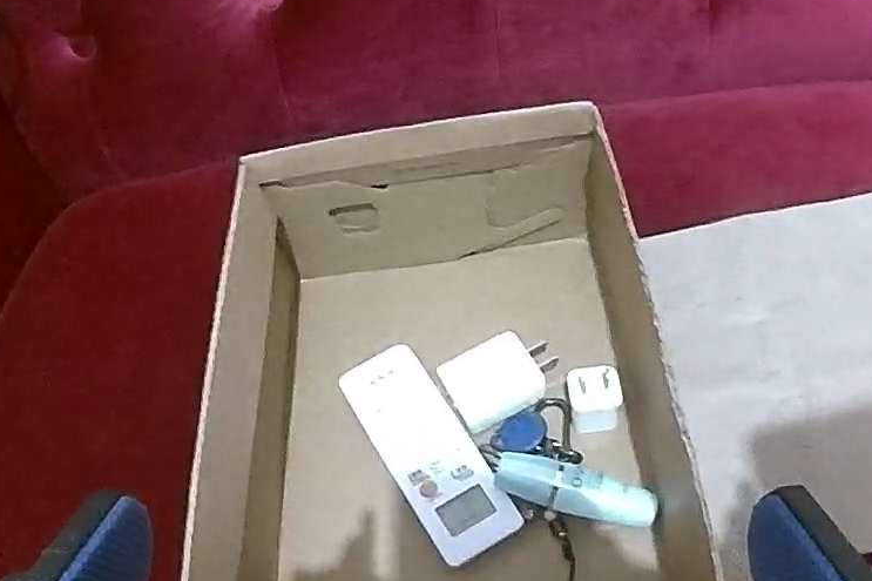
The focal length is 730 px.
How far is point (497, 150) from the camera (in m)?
0.428
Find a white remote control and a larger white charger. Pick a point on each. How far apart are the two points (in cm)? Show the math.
White remote control: pixel (427, 468), depth ~ 38.7 cm
Larger white charger: pixel (492, 380), depth ~ 40.6 cm
Difference across the image ~ 5.9 cm
Depth difference = 40.6 - 38.7 = 1.9 cm
Total distance = sqrt(difference across the image**2 + depth difference**2) = sqrt(5.9**2 + 1.9**2) = 6.2 cm
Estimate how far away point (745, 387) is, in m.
0.405
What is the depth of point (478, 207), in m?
0.465
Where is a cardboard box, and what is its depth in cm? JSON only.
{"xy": [234, 416], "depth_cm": 34.7}
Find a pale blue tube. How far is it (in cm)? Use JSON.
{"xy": [574, 486], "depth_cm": 35.6}
